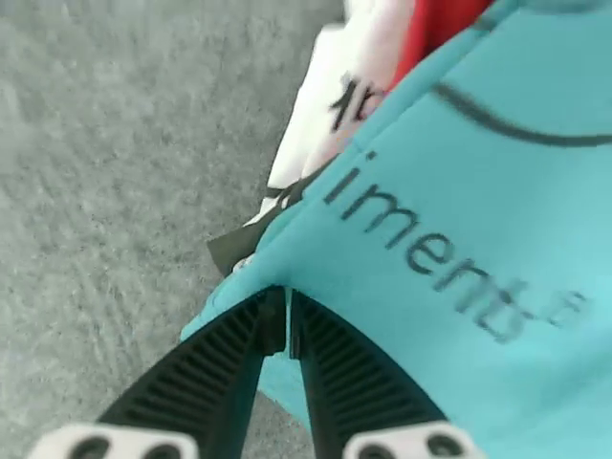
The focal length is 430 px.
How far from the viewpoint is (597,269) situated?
0.136m

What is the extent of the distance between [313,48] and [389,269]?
9.3cm

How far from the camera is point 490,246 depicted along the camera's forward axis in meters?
0.136

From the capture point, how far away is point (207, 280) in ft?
0.685

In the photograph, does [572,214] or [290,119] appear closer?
[572,214]

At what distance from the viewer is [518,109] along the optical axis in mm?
122

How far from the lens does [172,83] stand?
0.176m

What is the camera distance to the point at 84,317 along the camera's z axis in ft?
0.709

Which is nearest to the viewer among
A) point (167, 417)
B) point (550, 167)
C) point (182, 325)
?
point (167, 417)

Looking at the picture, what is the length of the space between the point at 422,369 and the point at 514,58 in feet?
0.321

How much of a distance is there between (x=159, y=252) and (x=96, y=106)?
2.70 inches

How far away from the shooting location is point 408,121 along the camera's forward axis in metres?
0.124

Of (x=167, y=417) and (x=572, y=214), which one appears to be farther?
(x=572, y=214)

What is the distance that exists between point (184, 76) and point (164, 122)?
21 mm

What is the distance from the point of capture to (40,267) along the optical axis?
206mm

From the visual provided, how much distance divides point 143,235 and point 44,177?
0.048 metres

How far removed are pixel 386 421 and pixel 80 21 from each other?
0.175 meters

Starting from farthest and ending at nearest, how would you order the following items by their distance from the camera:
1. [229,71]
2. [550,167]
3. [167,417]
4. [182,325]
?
[182,325]
[229,71]
[550,167]
[167,417]

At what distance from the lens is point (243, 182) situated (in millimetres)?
191

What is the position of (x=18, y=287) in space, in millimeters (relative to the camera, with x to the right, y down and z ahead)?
(-137, 30, 210)

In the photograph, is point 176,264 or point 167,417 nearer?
point 167,417

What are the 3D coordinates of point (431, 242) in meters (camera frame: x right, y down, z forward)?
(0.040, 0.005, 0.136)

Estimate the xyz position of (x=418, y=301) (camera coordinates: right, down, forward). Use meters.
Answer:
(0.038, 0.025, 0.143)
